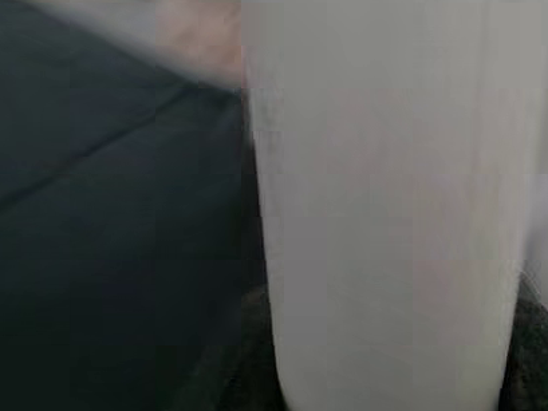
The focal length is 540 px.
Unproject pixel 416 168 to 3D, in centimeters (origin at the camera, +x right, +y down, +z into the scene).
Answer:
(1.4, -0.4, 5.3)

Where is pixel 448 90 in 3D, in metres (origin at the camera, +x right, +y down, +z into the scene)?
(0.017, -0.011, 0.052)

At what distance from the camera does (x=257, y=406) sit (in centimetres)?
6.2

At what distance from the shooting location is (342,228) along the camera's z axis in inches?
2.18

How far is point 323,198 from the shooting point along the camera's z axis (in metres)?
0.056

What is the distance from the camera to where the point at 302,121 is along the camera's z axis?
5.6 centimetres

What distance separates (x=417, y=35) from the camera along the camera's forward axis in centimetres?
5.2

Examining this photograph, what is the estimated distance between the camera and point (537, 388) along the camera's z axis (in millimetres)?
57

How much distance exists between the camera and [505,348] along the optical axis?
2.42 inches

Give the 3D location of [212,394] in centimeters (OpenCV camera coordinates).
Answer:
(-0.7, 2.2, 6.3)

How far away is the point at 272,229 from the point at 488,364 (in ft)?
0.095

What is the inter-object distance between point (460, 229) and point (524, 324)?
21mm

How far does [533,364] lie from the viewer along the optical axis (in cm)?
6.0

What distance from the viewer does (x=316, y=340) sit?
0.194ft
